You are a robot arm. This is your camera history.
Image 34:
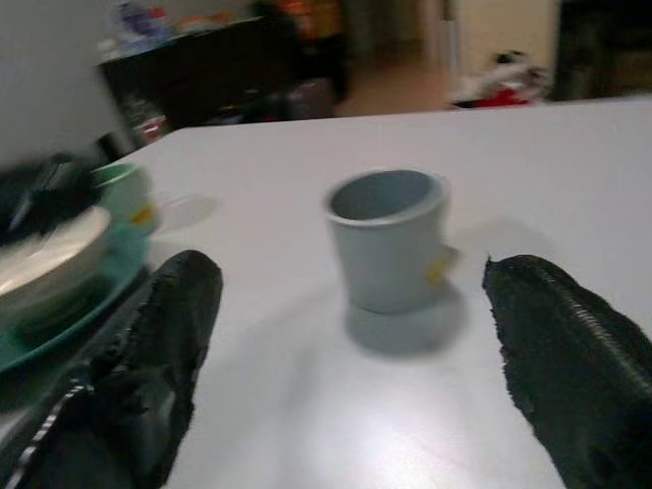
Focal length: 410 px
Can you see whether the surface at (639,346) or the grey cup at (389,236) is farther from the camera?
the grey cup at (389,236)
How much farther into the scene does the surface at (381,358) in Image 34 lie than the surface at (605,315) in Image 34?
7.7 inches
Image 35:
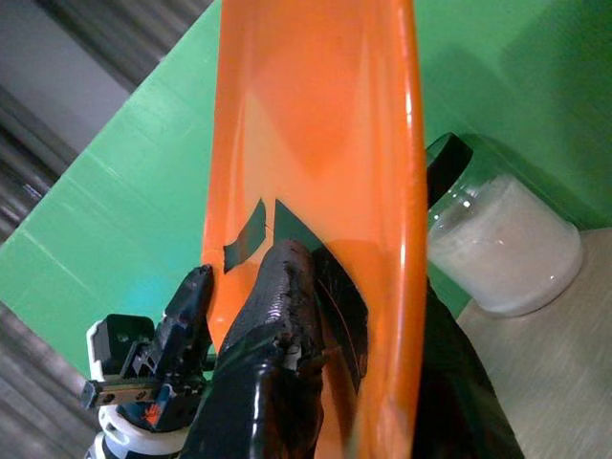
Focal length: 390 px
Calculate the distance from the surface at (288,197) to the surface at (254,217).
2.2 inches
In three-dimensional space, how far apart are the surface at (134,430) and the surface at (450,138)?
13.6 inches
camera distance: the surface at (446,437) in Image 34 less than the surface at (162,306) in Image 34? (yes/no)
no
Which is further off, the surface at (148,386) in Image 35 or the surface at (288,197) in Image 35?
the surface at (148,386) in Image 35
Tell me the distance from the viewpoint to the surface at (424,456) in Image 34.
8.1 inches
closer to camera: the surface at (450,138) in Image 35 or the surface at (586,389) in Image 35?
the surface at (586,389) in Image 35
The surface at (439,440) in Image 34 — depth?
8.3 inches
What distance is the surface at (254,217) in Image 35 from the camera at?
7.2 inches
